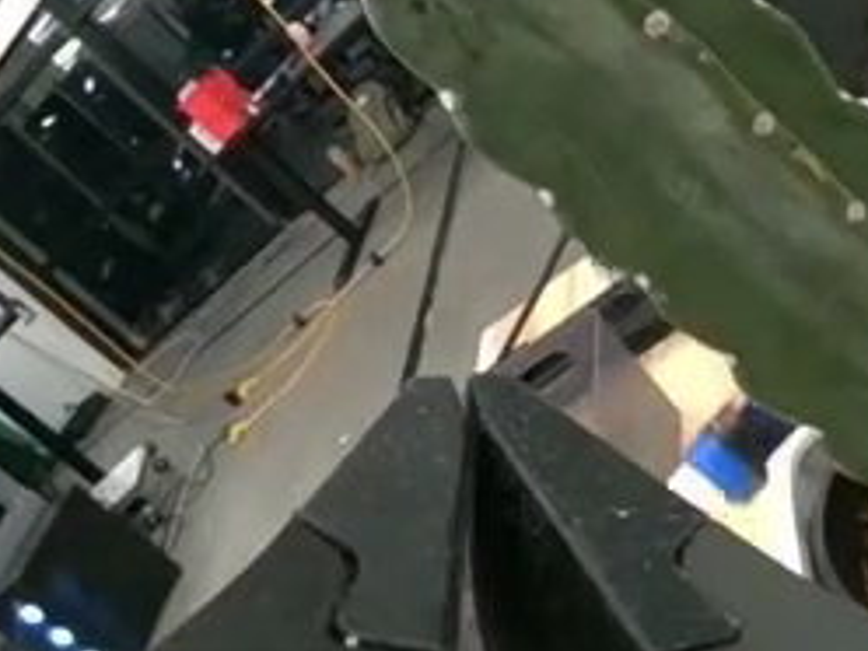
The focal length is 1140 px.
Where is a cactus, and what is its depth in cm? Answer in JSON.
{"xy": [635, 85], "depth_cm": 23.9}
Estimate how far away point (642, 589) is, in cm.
6.5
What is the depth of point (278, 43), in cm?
464.2
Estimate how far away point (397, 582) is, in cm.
6.5
